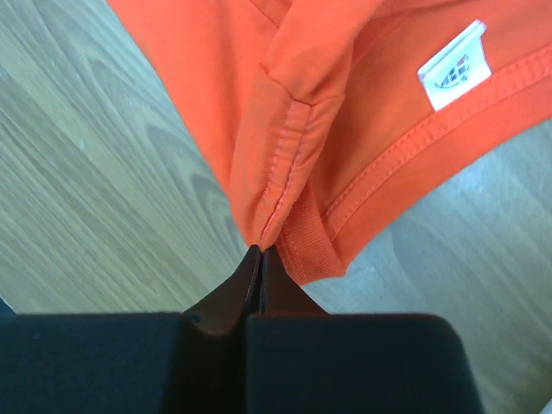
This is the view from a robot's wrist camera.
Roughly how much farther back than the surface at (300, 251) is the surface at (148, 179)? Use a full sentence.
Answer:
Relative to the surface at (300, 251), the surface at (148, 179) is further back by 0.039m.
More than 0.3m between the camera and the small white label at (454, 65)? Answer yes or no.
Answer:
no
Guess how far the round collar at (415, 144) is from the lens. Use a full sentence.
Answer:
Measured from the camera, the round collar at (415, 144) is 0.156m away.
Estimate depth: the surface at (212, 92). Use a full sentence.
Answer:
In this image, the depth of the surface at (212, 92) is roughly 0.165m.
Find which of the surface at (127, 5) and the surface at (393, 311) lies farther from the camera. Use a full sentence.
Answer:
Out of the surface at (127, 5) and the surface at (393, 311), the one further from the camera is the surface at (393, 311).
